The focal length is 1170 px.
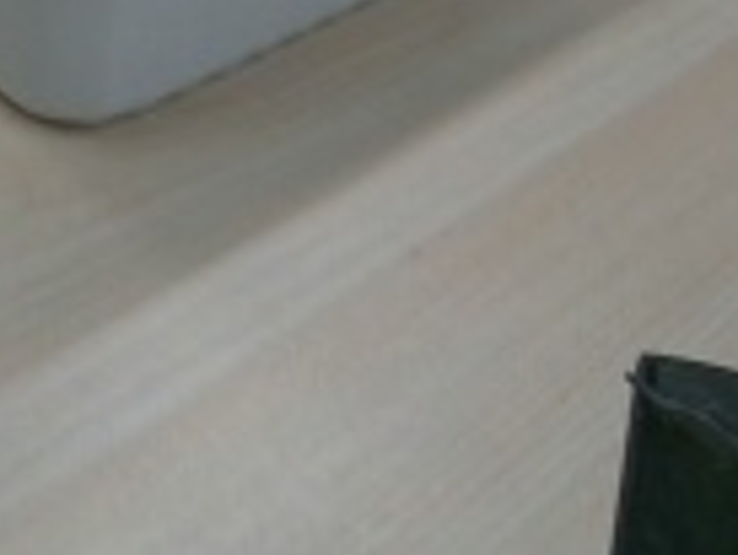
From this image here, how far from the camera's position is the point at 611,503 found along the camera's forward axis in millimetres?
205

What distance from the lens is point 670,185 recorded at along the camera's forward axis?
26.2cm

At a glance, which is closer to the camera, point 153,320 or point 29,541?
point 29,541

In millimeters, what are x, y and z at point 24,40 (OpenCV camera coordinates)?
(-66, -46, 219)

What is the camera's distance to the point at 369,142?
251 mm

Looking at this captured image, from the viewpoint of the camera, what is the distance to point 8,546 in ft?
0.569

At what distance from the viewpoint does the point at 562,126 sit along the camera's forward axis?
26.7 centimetres

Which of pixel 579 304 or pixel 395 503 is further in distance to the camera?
pixel 579 304

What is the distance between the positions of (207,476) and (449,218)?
80mm

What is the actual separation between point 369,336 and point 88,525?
2.53 inches

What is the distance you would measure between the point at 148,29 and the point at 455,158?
0.231 ft

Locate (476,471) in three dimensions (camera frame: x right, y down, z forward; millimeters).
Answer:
(17, 33, 203)

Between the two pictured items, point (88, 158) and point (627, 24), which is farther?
point (627, 24)

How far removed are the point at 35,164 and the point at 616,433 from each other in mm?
120

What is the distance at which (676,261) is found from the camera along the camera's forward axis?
0.809 feet

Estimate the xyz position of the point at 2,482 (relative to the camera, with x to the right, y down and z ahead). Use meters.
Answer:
(-0.059, 0.033, 0.180)

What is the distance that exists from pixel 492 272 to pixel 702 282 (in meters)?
0.042

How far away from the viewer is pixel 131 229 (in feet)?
0.727

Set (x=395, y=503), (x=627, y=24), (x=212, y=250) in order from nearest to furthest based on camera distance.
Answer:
(x=395, y=503)
(x=212, y=250)
(x=627, y=24)

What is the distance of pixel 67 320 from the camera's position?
204 millimetres

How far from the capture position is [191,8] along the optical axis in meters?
0.227

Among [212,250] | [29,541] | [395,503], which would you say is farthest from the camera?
[212,250]

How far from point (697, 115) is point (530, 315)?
3.04 inches
